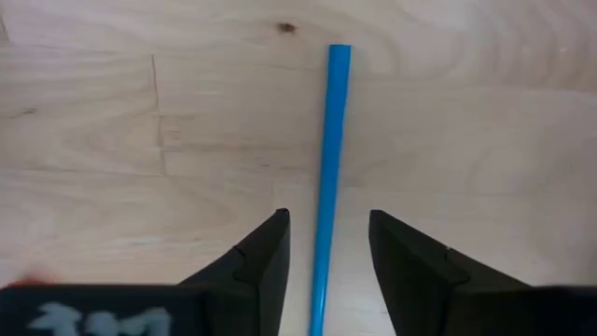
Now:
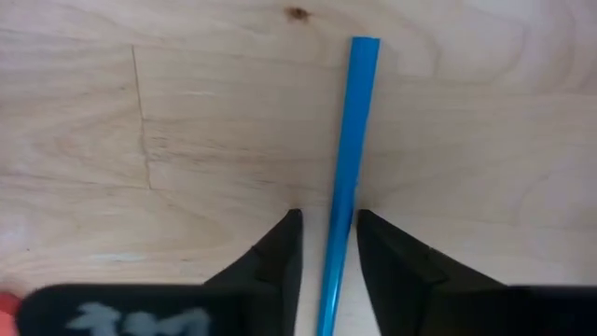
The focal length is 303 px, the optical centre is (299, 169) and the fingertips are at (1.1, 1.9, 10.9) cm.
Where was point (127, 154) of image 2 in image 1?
[145, 146]
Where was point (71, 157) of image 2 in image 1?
[96, 151]
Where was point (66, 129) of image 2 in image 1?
[93, 127]
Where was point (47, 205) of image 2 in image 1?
[74, 195]
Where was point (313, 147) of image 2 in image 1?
[301, 135]
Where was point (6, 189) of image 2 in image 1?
[38, 183]
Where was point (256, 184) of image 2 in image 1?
[255, 168]
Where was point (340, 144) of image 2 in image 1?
[324, 132]
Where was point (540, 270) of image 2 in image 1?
[493, 233]
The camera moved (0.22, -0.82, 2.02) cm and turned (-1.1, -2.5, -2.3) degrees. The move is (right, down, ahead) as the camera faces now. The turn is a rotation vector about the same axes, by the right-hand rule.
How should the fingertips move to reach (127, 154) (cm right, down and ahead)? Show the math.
Match in image 1: (145, 146)
Lens distortion: small
Without the rotation = (145, 146) rotated by (1.1, 2.5, 2.3) degrees = (162, 135)
Parallax in x = 162 − 127 = 35 px
Pixels from centre = 162 − 299 = -137 px
Depth = (focal length × move right − pixels from centre × move ahead) / parallax = (303 × 0.22 − (-137) × 2.02) / 35 = (66.66 − (-276.74)) / 35 = 343.4 / 35 = 9.8 cm
Right of the camera = (x − centre x) × depth / focal length = (127 − 299) × 9.8 / 303 = -5.6 cm
Down from the camera = (y − centre y) × depth / focal length = (154 − 169) × 9.8 / 303 = -0.5 cm
From the fingertips = (right, down, depth) − fingertips = (-5.6, -0.5, 9.8) − (1.1, 1.9, 10.9) = (-6.7, -2.4, -1.1) cm
Between the fingers? no
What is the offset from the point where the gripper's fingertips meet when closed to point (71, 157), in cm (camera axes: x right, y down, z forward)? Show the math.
Match in image 1: (96, 151)
Lens distortion: small
Without the rotation = (96, 151) rotated by (1.1, 2.5, 2.3) degrees = (115, 138)
Parallax in x = 115 − 71 = 44 px
Pixels from centre = 115 − 299 = -184 px
Depth = (focal length × move right − pixels from centre × move ahead) / parallax = (303 × 0.22 − (-184) × 2.02) / 44 = (66.66 − (-371.68)) / 44 = 438.34 / 44 = 10.0 cm
Right of the camera = (x − centre x) × depth / focal length = (71 − 299) × 10.0 / 303 = -7.5 cm
Down from the camera = (y − centre y) × depth / focal length = (157 − 169) × 10.0 / 303 = -0.4 cm
From the fingertips = (right, down, depth) − fingertips = (-7.5, -0.4, 10.0) − (1.1, 1.9, 10.9) = (-8.6, -2.3, -0.9) cm
Between the fingers? no
